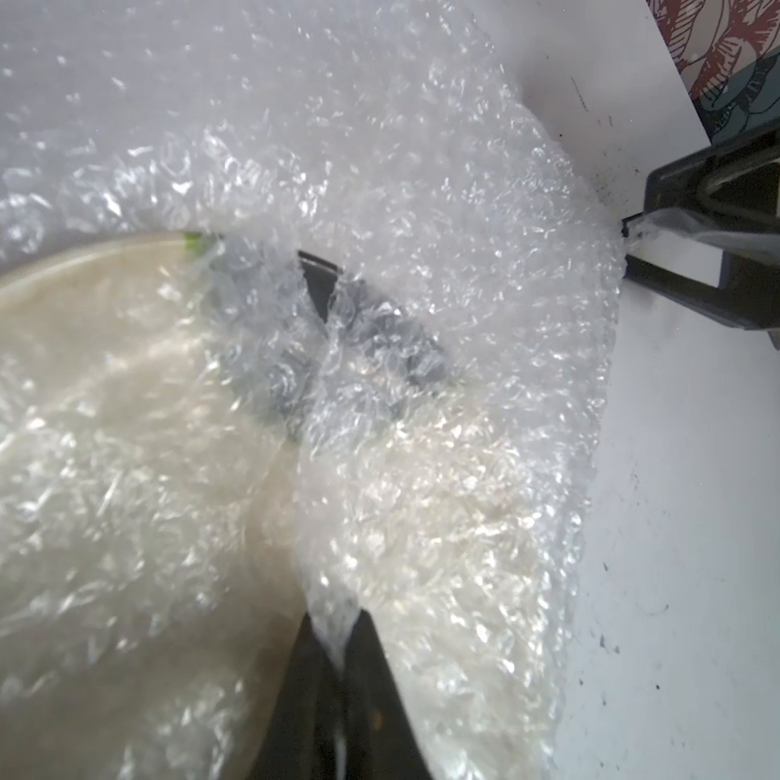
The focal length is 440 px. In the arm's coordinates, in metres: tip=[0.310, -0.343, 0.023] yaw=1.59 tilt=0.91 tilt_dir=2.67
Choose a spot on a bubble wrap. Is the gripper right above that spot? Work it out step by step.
Bubble wrap: pixel (47, 499)
Going straight down, the gripper lands at: (325, 627)
Error right in the picture ≈ -0.058 m
Error up in the picture ≈ 0.024 m
Picture right, in the arm's axes = (cos(yaw), sin(yaw)) = (cos(1.59), sin(1.59)) = (-0.019, 1.000)
Picture up, in the arm's axes = (-sin(yaw), cos(yaw)) = (-1.000, -0.019)
Move = error right × picture right + error up × picture up = -0.058 × (-0.019, 1.000) + 0.024 × (-1.000, -0.019) = (-0.023, -0.058) m
New position = tip + move = (0.310, -0.343) + (-0.023, -0.058) = (0.287, -0.401) m
Length of the move = √((-0.023)² + (-0.058)²) = 0.062 m
Lined up (within 0.02 m)? 0.062 ≥ 0.02, so no
